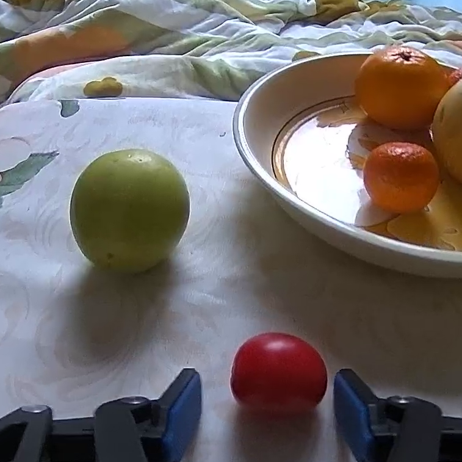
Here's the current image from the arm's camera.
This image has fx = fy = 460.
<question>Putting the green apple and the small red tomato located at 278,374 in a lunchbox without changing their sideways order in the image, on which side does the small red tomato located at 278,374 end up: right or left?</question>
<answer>Right</answer>
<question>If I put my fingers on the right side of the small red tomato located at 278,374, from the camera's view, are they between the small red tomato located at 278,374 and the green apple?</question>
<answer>No</answer>
